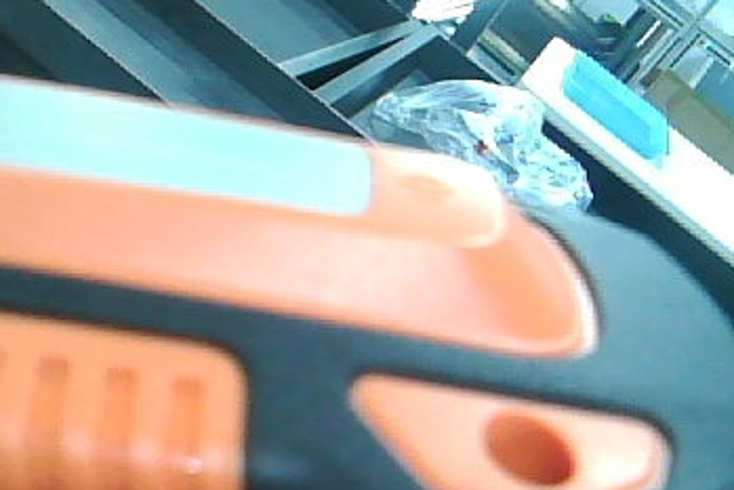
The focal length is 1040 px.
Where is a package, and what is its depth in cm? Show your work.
Location: (484, 125)
Edges: (406, 90), (588, 184)
Size in pixels = sqrt((588 - 406)^2 + (184 - 90)^2) = 205 px
Physical size: about 28.8 cm
Distance = focal length * physical size / size in pixels = 1040 * 28.8 / 205 = 146.1 cm
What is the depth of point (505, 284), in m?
0.071
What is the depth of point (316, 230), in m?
0.073
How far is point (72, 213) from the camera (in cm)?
6.9
